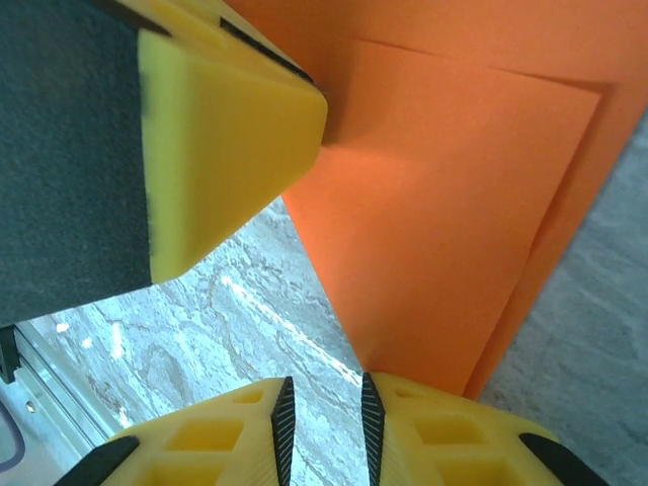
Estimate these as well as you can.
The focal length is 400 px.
Is the tool tip left of the paper at [484, 116]?
Answer: yes
In the gripper's own coordinates, how far up or down is the paper at [484, 116] from its approach axis (inches)? Positive means down.
Answer: -2.5
